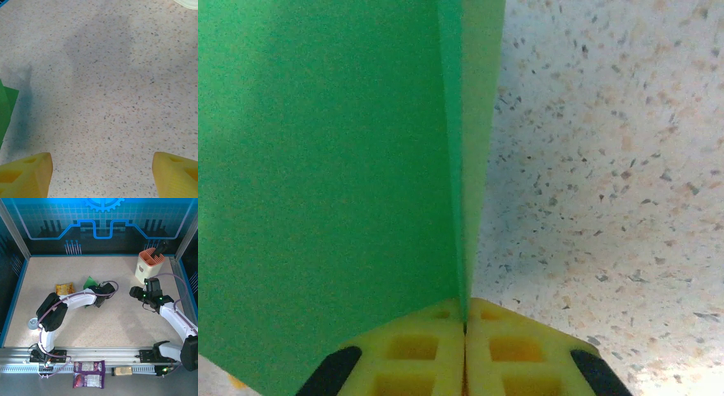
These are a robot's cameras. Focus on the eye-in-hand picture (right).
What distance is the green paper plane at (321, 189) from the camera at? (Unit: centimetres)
Around 14.9 centimetres.
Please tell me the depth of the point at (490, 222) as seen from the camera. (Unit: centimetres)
Looks like 14.8 centimetres.
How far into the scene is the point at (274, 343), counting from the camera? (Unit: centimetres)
16.7 centimetres from the camera.
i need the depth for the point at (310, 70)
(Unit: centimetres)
The camera is 14.1 centimetres from the point at (310, 70).
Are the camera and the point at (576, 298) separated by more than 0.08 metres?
Yes
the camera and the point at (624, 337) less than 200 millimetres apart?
Yes
